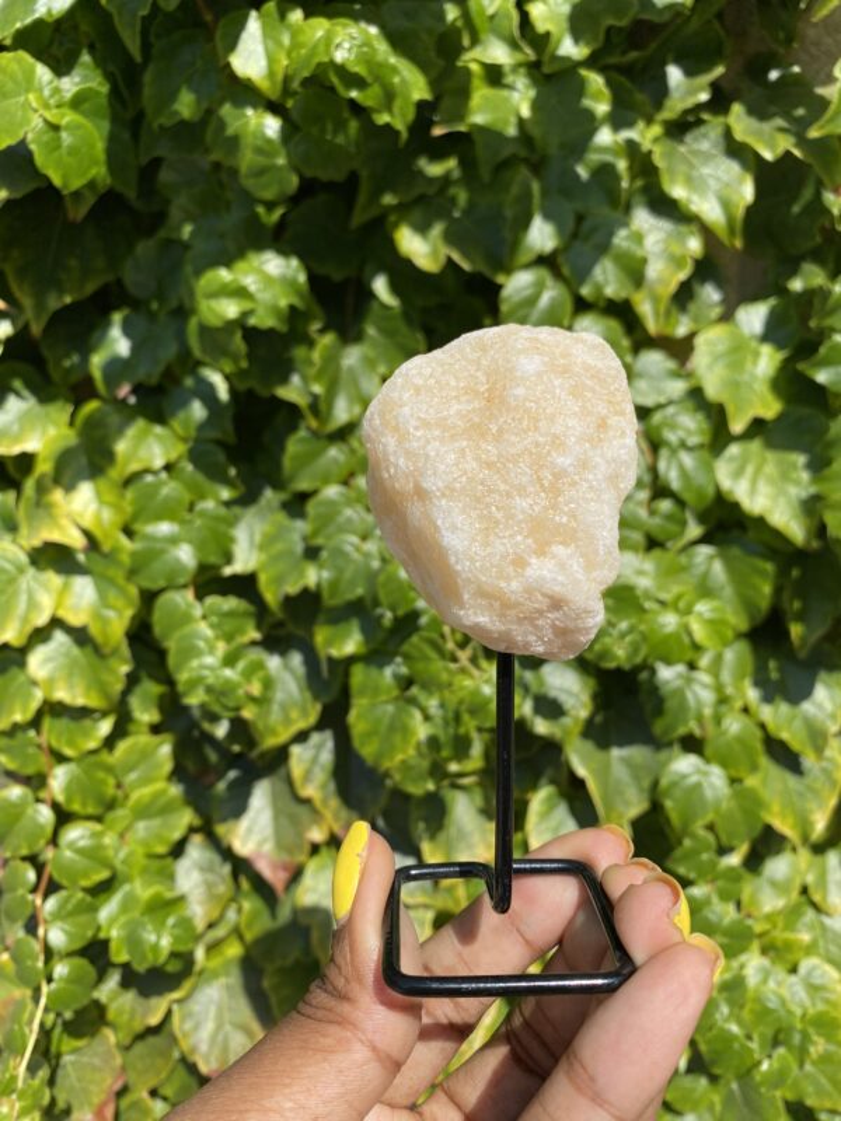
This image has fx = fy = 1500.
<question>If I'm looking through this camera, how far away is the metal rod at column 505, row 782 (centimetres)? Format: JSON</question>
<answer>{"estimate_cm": 32.6}</answer>
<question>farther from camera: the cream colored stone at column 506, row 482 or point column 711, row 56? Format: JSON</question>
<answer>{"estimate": "point column 711, row 56"}</answer>
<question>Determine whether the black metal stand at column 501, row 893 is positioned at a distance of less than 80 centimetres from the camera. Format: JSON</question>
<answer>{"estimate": true}</answer>
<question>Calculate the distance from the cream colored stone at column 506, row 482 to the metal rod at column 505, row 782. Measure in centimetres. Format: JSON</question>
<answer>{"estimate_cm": 6.8}</answer>
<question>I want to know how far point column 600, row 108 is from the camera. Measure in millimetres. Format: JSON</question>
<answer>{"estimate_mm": 464}</answer>
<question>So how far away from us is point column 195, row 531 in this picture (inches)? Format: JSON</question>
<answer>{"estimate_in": 19.5}</answer>
